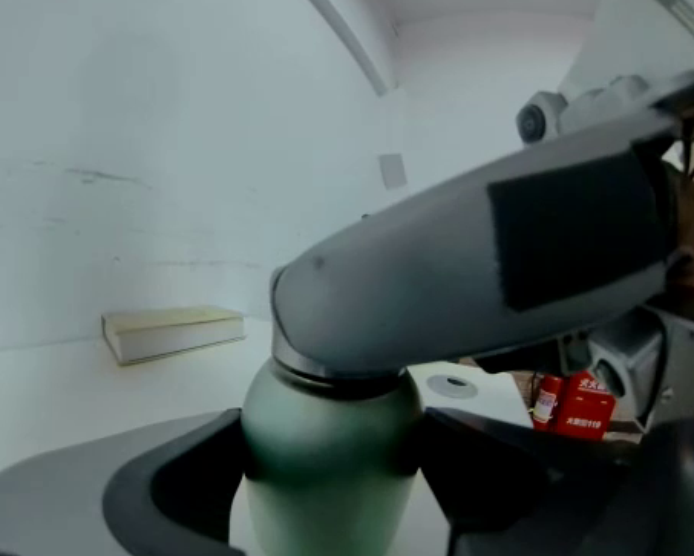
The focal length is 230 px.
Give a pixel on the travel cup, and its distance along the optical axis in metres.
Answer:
(327,474), 0.069 metres

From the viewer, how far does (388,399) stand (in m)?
0.083

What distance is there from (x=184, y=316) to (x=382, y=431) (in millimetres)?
401

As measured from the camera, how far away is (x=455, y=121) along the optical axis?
137.4 cm

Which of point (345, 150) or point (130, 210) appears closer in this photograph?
point (130, 210)

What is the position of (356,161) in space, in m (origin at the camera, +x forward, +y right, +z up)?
(1.148, 0.050, 0.607)

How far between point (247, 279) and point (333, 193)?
56.4 centimetres

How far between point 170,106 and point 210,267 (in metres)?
0.375

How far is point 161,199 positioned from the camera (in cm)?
37.8

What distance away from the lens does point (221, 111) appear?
0.472 meters

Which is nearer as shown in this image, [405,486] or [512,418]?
[405,486]

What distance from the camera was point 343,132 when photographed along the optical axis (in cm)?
102.4

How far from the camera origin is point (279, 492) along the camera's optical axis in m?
0.073

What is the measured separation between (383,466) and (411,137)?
1.851 m

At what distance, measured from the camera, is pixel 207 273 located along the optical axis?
0.482 metres

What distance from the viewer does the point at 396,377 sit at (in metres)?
0.089

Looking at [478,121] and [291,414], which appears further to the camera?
[478,121]

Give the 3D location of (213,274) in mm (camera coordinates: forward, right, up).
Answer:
(497, -312, 11)
